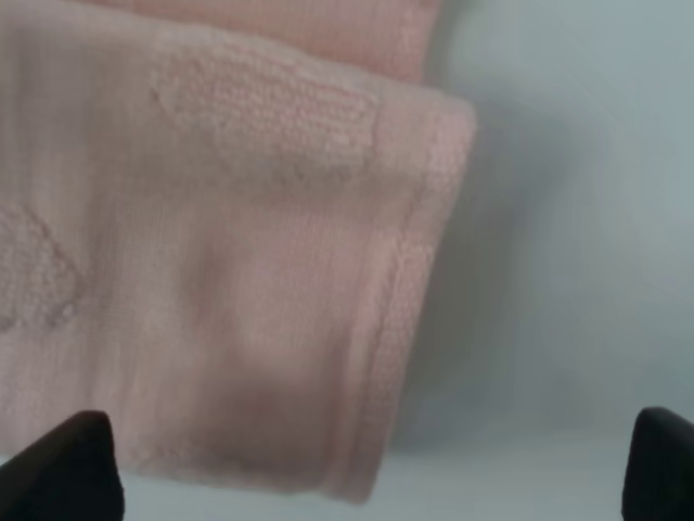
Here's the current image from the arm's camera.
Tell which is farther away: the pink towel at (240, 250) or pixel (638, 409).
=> pixel (638, 409)
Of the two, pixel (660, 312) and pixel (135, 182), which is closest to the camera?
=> pixel (135, 182)
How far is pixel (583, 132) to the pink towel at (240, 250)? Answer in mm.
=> 78 mm
